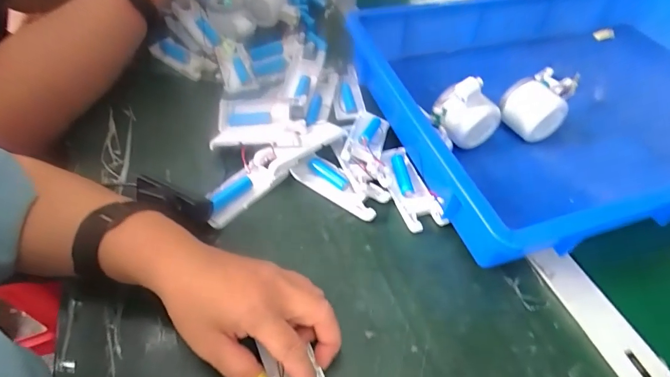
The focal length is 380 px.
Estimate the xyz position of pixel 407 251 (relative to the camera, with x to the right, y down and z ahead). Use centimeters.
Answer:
(7.0, 6.1, 36.7)

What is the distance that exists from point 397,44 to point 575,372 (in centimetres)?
43.1

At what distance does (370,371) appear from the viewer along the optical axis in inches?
11.88

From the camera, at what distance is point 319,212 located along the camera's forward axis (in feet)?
1.283

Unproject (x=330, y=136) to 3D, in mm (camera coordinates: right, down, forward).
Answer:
(-5, -57, 414)

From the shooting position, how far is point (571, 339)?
1.051 feet

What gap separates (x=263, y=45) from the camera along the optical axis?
1.858 feet

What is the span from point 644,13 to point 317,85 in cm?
53.5

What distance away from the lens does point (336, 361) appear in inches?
11.96

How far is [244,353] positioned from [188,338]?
0.134 feet

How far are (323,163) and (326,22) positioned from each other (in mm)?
319

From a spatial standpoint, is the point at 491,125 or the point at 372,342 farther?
the point at 491,125

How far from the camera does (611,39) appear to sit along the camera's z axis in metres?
0.616

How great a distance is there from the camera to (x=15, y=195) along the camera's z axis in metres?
0.288

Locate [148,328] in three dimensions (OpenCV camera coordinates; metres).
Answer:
(-0.155, 0.116, 0.316)

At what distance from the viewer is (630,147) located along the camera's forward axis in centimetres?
47.5

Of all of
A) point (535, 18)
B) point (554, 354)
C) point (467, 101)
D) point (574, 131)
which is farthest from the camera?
point (535, 18)

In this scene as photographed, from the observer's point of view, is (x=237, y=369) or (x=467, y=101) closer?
(x=237, y=369)

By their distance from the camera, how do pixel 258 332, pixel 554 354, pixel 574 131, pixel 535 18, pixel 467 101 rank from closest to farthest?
pixel 258 332 → pixel 554 354 → pixel 467 101 → pixel 574 131 → pixel 535 18

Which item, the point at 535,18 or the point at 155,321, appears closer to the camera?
the point at 155,321

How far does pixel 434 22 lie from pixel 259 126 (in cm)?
27.7

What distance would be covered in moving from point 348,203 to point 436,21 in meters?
0.290

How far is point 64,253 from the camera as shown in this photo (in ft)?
1.028
